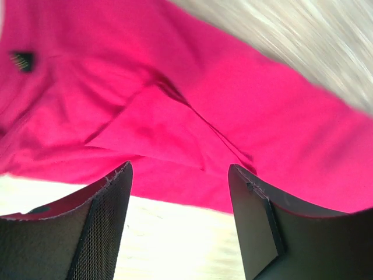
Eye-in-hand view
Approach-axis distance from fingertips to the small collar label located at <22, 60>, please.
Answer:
7.2 centimeters
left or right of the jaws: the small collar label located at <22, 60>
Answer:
left
